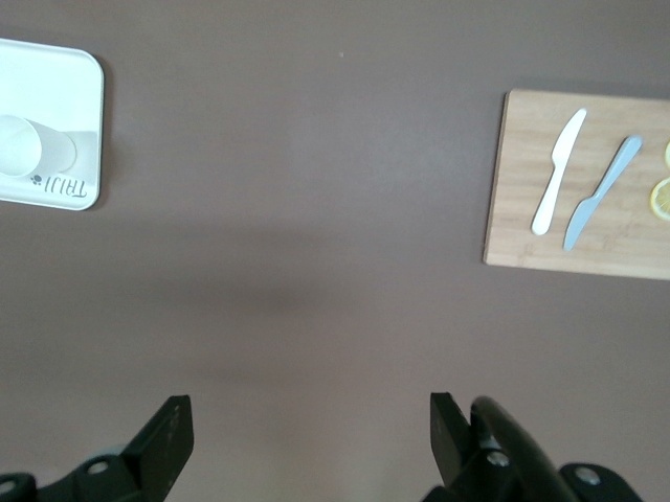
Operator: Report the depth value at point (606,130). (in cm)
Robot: about 53.8 cm
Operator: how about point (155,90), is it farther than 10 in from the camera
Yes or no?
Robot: yes
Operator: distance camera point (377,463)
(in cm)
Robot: about 64.2 cm
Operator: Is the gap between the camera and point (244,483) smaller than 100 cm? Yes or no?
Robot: yes
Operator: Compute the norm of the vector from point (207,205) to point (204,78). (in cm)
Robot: about 17.5 cm
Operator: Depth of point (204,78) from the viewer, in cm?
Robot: about 55.9 cm
